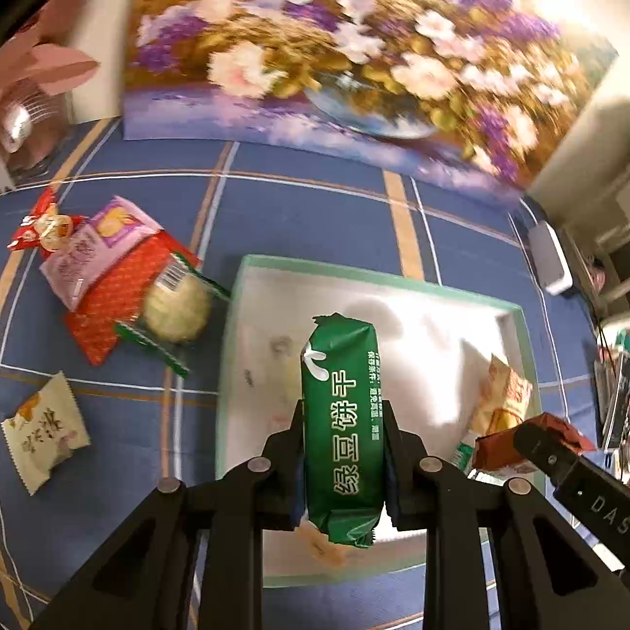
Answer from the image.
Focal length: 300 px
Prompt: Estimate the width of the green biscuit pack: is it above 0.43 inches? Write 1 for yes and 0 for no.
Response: 1

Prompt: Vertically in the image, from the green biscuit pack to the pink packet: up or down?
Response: up

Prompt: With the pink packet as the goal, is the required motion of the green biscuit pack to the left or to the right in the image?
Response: left

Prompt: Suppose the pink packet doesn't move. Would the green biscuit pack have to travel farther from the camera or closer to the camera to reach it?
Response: farther

